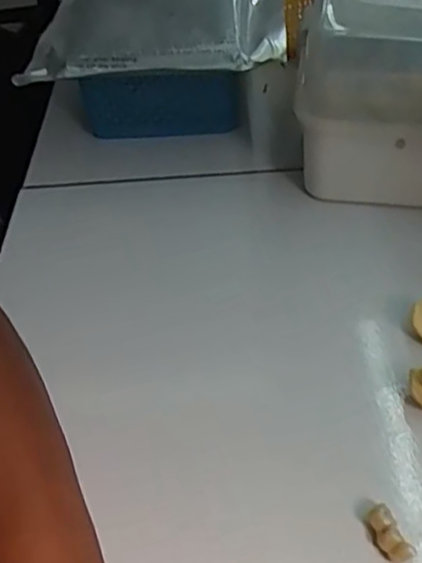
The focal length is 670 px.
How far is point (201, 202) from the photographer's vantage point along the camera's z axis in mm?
531

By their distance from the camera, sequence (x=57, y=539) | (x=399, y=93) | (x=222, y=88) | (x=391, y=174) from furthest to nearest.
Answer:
(x=222, y=88)
(x=391, y=174)
(x=399, y=93)
(x=57, y=539)

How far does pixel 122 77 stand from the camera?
49.6 centimetres

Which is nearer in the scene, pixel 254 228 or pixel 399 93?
pixel 399 93

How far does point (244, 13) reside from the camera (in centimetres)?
54.3

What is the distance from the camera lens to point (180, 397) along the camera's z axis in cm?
63.9

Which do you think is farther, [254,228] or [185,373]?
[185,373]

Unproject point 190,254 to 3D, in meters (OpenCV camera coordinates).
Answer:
(-0.017, -0.023, 0.558)

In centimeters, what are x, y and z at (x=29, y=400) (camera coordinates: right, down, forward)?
(-7.9, 5.1, 30.4)

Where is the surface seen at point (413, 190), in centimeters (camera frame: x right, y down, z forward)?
(14.3, -6.4, 46.4)

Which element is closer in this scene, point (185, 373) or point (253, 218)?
point (253, 218)

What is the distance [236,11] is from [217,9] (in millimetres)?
20

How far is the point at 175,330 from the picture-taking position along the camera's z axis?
0.621 meters

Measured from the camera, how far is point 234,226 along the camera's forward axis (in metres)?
0.529

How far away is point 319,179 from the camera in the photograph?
0.478 metres

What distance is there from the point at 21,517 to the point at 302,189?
31.2cm

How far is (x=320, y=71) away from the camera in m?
0.445

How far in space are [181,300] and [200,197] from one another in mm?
108

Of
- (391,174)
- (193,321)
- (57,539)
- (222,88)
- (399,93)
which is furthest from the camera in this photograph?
(193,321)

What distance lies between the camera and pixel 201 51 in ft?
1.614

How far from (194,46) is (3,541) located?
36.5 centimetres

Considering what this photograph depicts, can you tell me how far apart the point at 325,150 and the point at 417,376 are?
0.175 meters

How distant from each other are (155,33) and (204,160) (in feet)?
0.352
